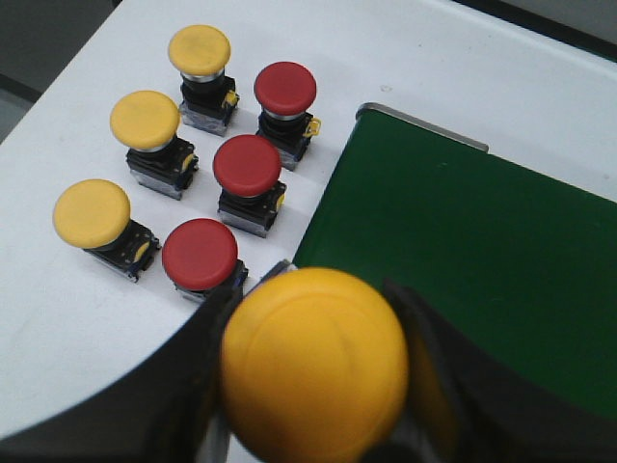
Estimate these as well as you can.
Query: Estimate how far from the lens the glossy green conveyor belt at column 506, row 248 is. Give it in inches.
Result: 10.3 in or so.
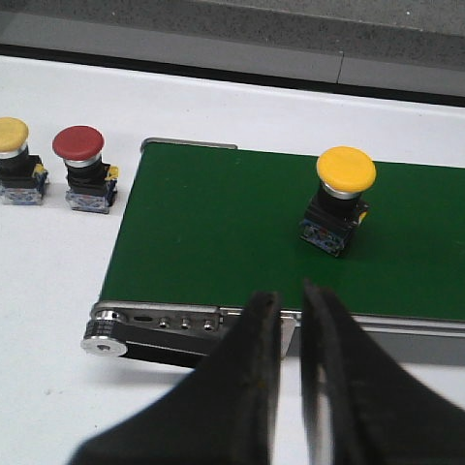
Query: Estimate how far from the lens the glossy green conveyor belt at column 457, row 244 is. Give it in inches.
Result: 14.4 in or so.
